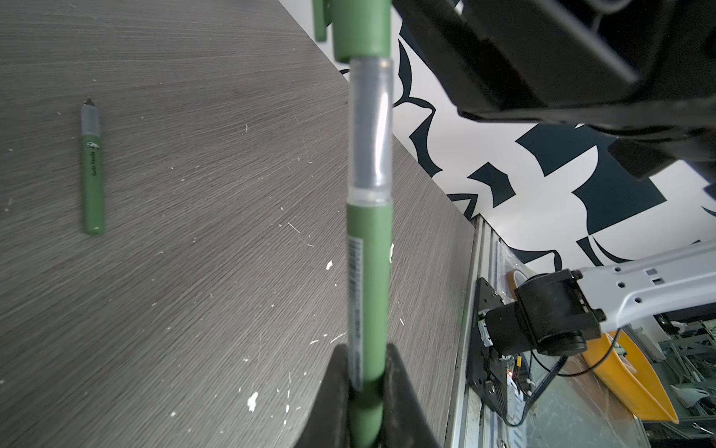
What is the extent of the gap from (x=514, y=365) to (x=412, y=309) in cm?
22.0

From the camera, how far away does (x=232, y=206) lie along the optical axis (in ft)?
0.877

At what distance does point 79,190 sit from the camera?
198 mm

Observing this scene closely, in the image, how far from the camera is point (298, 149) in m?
0.374

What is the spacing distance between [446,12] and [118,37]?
378 mm

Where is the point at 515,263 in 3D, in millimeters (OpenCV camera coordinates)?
(391, 89, 653)

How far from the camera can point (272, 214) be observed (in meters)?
0.294

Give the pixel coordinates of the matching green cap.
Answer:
(360, 22)

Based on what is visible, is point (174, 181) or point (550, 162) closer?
point (174, 181)

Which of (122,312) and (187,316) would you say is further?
(187,316)

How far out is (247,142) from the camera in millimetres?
321

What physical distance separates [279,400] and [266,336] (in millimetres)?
46

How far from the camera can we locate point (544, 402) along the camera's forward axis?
17.38 inches

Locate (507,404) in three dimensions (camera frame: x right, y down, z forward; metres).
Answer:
(0.208, 0.234, 0.373)

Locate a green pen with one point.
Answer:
(368, 279)

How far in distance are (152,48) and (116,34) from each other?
31 mm

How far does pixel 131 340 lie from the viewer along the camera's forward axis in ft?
0.584

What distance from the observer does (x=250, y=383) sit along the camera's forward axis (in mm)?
208

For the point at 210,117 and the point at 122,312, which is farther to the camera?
the point at 210,117
